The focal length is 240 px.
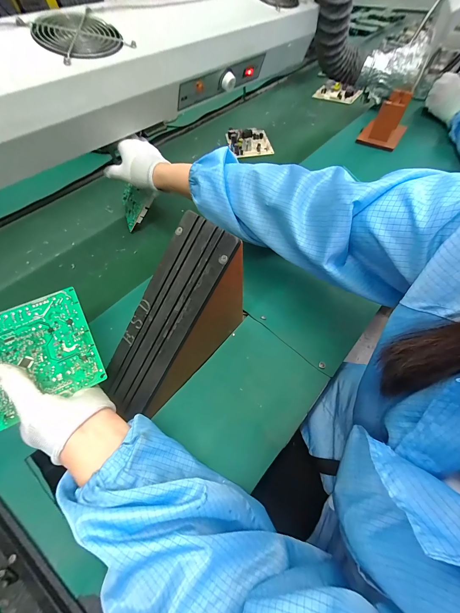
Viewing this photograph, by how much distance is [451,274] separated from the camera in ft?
0.622

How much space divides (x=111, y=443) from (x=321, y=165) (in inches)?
31.82

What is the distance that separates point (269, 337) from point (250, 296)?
0.246 ft

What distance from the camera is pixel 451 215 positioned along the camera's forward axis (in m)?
0.185

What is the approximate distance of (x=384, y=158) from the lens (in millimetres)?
669

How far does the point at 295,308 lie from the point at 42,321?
0.365 m

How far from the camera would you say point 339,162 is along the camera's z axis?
2.338 feet

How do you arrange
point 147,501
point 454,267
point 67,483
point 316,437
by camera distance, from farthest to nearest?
point 316,437, point 67,483, point 147,501, point 454,267

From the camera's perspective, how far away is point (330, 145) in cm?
68.1

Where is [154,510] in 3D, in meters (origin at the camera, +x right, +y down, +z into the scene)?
(-0.063, 0.170, 0.204)

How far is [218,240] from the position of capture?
252 millimetres

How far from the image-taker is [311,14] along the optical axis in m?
0.538

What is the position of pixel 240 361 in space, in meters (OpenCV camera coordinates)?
(0.015, 0.082, 0.365)

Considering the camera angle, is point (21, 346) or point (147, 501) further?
point (21, 346)

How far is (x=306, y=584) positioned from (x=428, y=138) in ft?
3.164

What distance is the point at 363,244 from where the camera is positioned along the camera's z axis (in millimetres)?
258

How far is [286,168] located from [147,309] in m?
0.257

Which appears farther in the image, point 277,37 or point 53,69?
point 277,37

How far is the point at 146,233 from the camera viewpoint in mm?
534

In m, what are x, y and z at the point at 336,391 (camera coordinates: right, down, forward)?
(0.210, 0.167, 0.482)

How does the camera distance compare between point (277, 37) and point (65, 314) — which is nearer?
point (65, 314)

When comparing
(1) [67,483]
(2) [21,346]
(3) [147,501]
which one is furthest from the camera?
(2) [21,346]

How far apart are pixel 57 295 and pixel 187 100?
0.422 metres
